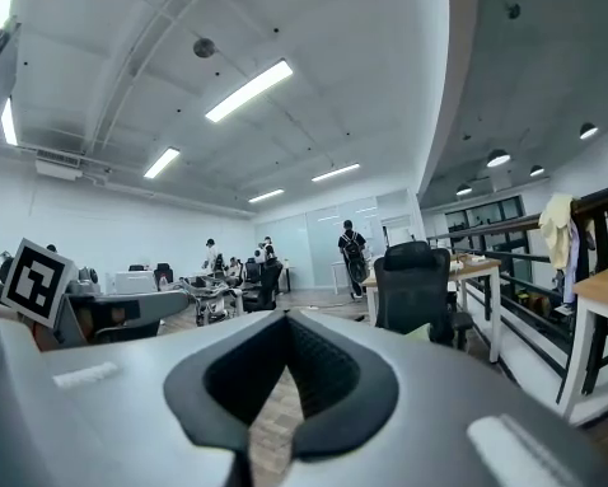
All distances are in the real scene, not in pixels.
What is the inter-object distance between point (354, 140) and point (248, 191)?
3726 millimetres

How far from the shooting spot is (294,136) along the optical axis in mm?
4027

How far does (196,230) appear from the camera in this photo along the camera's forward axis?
16.763ft

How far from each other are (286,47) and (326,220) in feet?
14.68

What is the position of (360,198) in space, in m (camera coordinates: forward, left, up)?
(5.311, -1.633, 1.246)

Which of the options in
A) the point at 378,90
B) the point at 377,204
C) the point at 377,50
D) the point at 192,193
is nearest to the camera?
the point at 377,50

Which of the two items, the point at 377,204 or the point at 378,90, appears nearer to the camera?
the point at 378,90

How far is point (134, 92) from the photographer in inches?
67.08

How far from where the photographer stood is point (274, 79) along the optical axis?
60.48 inches

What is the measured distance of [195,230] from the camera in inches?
199.65

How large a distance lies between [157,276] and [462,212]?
30.897 ft

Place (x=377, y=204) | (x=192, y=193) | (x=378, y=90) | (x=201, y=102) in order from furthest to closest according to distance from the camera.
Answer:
(x=377, y=204)
(x=192, y=193)
(x=378, y=90)
(x=201, y=102)

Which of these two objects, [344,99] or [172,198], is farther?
[172,198]

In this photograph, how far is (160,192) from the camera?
12.333ft

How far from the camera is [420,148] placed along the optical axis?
285.4 centimetres

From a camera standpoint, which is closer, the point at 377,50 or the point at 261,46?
the point at 261,46

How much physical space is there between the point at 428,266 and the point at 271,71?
216.8 centimetres

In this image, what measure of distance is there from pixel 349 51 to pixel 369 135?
2535 millimetres

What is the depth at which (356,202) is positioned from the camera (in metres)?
5.38

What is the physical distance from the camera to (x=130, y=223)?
3518mm

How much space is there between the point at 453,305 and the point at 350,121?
12.728 ft

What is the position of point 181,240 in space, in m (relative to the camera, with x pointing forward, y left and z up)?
(4.655, 3.339, -0.001)

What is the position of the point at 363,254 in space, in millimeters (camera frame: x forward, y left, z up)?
(3884, -1204, -245)
